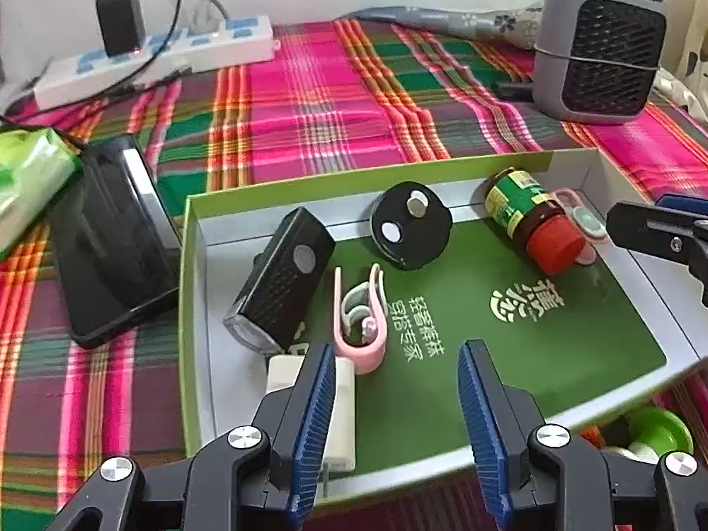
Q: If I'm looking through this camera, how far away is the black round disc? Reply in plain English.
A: Relative to the camera, the black round disc sits at a depth of 21.1 centimetres.
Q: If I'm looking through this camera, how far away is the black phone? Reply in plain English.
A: Relative to the camera, the black phone sits at a depth of 19.9 centimetres.
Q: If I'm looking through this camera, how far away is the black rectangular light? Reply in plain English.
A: Relative to the camera, the black rectangular light sits at a depth of 17.1 centimetres.
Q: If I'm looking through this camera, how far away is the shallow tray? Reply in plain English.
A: Relative to the camera, the shallow tray sits at a depth of 19.4 centimetres.
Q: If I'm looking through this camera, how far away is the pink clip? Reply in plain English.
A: Relative to the camera, the pink clip sits at a depth of 18.1 centimetres.
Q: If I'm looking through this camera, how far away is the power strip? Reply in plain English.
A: Relative to the camera, the power strip sits at a depth of 33.7 centimetres.
